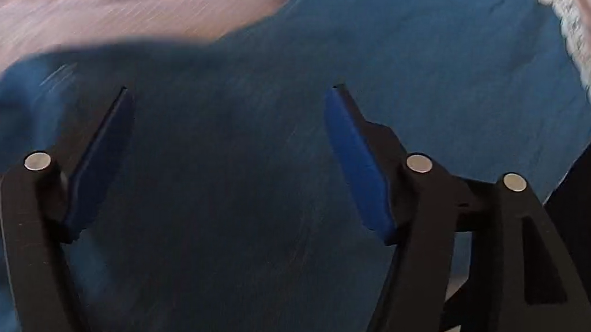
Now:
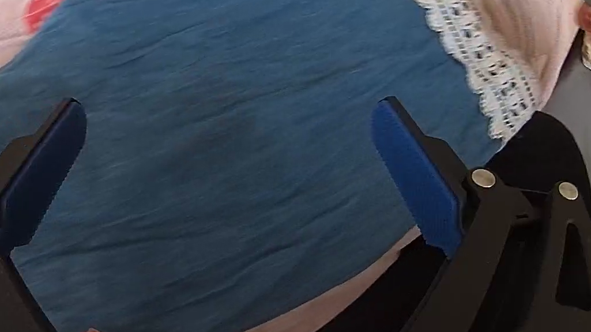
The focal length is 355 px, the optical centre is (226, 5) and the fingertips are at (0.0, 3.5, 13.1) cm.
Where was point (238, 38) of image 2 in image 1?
[461, 27]
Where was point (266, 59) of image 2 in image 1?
[480, 46]
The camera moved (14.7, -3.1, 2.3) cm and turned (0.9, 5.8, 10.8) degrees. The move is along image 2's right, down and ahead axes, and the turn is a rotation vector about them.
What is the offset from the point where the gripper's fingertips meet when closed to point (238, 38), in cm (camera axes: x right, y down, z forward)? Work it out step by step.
In image 1: (461, 27)
Lens distortion: too large to triangulate
Depth by eye ≈ 22.0 cm
Right of the camera = (x − centre x) × depth ÷ focal length = (238 − 226) × 22.0 ÷ 355 = 0.7 cm
Down from the camera = (y − centre y) × depth ÷ focal length = (38 − 5) × 22.0 ÷ 355 = 2.0 cm
From the fingertips = (right, down, depth) − fingertips = (0.7, 2.0, 22.0) − (0.0, 3.5, 13.1) = (0.7, -1.5, 8.9) cm
Would closing now pinch that exact spot? no
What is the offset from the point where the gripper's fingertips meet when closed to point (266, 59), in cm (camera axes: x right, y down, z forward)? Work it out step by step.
In image 1: (480, 46)
Lens distortion: too large to triangulate
Depth by eye ≈ 21.1 cm
Right of the camera = (x − centre x) × depth ÷ focal length = (266 − 226) × 21.1 ÷ 355 = 2.4 cm
Down from the camera = (y − centre y) × depth ÷ focal length = (59 − 5) × 21.1 ÷ 355 = 3.2 cm
From the fingertips = (right, down, depth) − fingertips = (2.4, 3.2, 21.1) − (0.0, 3.5, 13.1) = (2.4, -0.3, 8.0) cm
Would closing now pinch that exact spot? no
